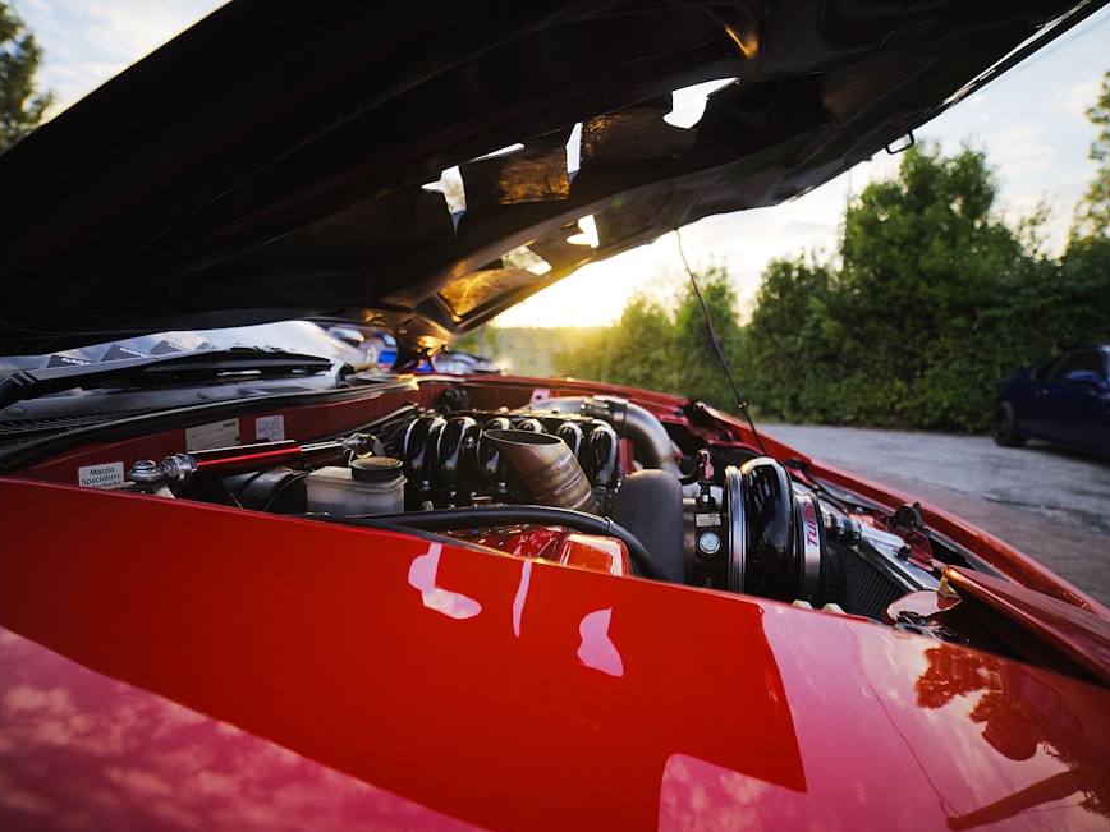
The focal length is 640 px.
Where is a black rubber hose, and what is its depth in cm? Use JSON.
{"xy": [522, 516], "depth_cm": 73.9}
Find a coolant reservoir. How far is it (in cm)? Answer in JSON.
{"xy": [357, 487], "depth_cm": 79.1}
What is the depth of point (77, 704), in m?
0.451
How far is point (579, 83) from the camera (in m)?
0.739
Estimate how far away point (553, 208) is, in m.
0.985
